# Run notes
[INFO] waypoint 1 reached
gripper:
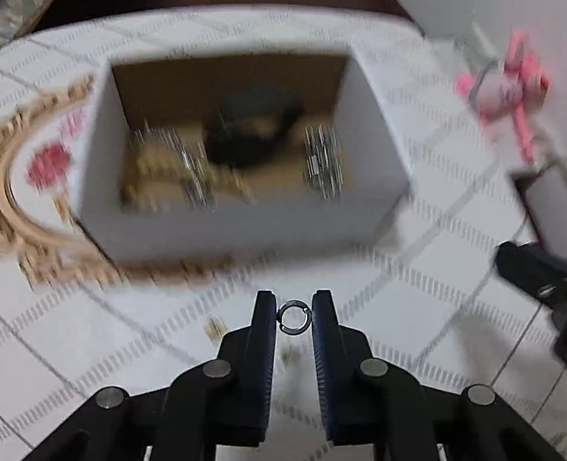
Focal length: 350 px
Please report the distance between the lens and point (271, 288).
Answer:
8.5 inches.
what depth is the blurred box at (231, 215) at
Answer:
6.7 inches.
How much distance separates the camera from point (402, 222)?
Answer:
9.8 inches.
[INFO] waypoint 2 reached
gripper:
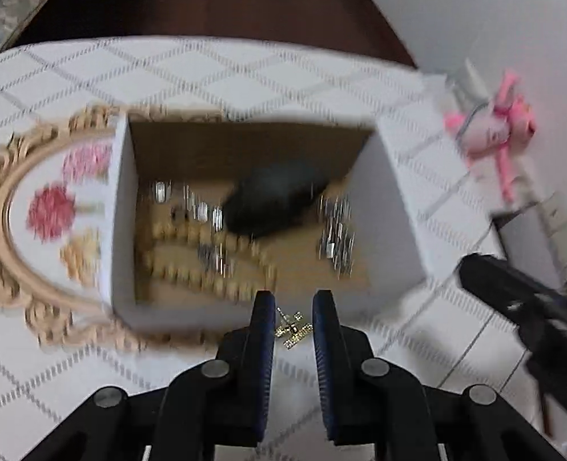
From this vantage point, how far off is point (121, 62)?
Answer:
12.0 inches.
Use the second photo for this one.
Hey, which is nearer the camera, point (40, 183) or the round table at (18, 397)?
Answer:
The round table at (18, 397).
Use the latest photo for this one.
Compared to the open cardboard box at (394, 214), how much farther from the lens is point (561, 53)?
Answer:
12.3 inches.
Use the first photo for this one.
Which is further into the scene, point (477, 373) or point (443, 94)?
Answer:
Point (443, 94).
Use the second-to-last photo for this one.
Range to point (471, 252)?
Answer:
9.7 inches.
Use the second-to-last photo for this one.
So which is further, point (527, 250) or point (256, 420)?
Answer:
Point (527, 250).
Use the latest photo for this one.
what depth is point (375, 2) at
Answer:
50.6 inches.
